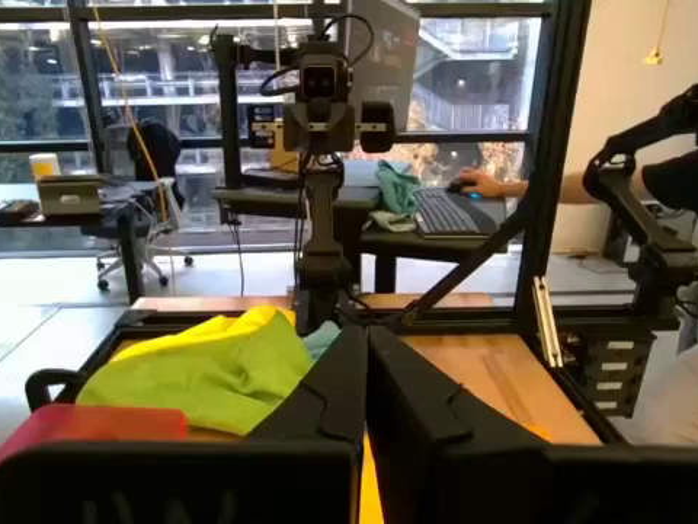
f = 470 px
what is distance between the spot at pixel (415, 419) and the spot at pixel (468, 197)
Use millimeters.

Approximately 1422 millimeters.

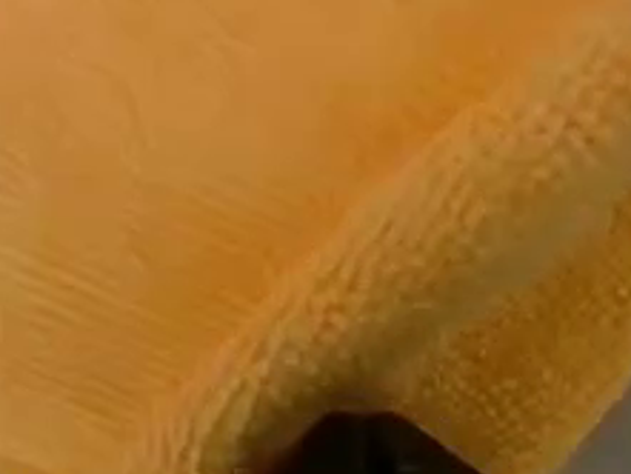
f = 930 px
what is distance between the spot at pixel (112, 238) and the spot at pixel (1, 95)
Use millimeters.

Approximately 26 millimeters.

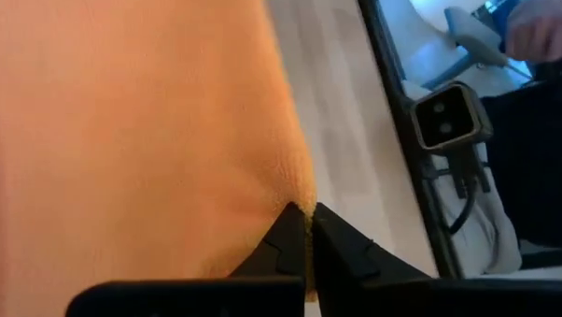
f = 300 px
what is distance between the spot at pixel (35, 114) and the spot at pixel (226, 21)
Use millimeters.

Approximately 98 millimeters.

